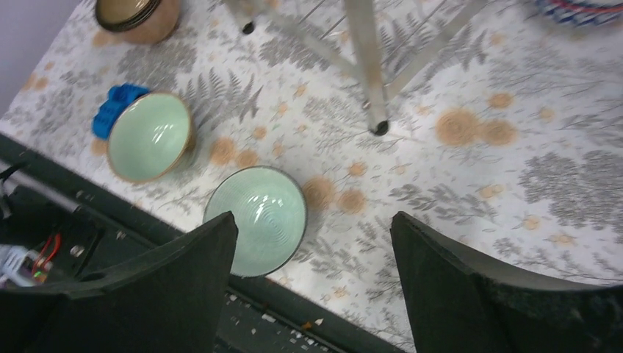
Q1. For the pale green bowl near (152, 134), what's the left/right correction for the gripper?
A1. left: 0.216 meters

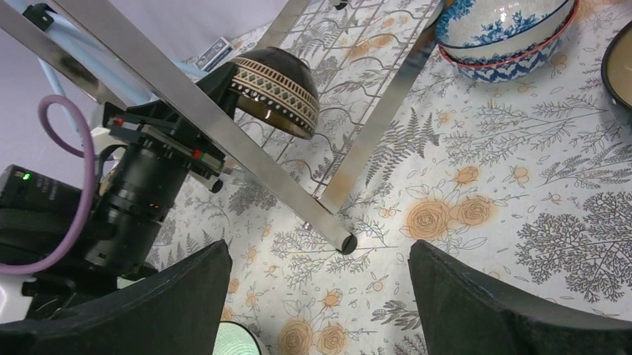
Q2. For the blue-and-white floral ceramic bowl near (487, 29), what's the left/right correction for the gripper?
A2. right: 0.174 meters

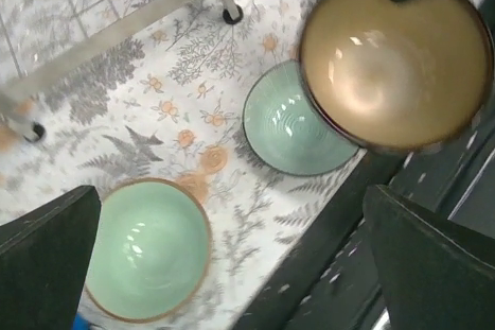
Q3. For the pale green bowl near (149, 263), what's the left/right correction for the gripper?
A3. left: 0.086 meters

